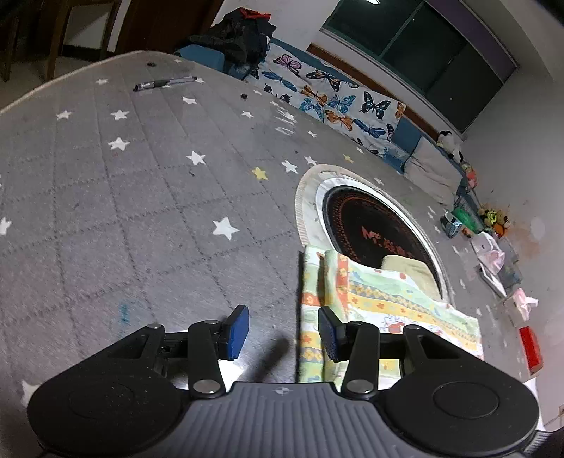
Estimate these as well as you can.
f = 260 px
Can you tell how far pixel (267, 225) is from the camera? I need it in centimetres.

25.1 centimeters

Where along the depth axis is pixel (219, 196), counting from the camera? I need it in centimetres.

24.4 centimeters

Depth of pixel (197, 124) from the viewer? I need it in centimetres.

30.6 centimeters

